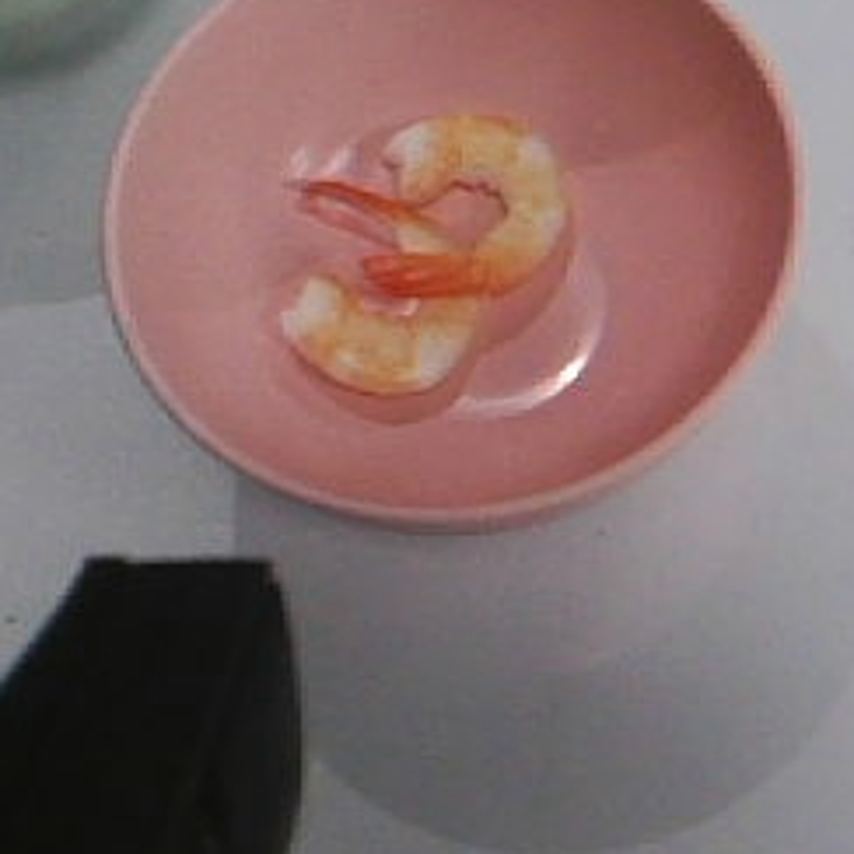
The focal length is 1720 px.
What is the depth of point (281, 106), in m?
0.366
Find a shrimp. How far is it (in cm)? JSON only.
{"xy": [446, 152], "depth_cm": 37.7}
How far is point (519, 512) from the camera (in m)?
0.298
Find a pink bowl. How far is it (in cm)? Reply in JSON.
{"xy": [554, 26], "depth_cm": 37.1}
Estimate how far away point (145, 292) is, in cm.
32.5
